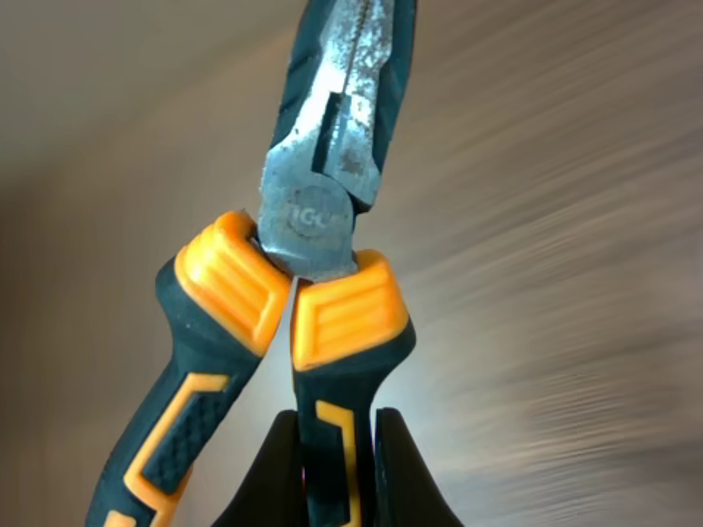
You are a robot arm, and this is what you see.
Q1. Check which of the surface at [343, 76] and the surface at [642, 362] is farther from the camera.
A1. The surface at [642, 362].

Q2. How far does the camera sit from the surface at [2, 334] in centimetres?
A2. 48.8 centimeters.

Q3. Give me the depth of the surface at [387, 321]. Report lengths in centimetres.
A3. 7.6 centimeters.

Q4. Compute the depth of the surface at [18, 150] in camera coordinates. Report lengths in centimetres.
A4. 50.5 centimeters.

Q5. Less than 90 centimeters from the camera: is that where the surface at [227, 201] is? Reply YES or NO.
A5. YES.

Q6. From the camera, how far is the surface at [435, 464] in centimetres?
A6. 30.1 centimeters.

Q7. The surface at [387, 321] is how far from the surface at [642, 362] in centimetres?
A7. 25.4 centimeters.

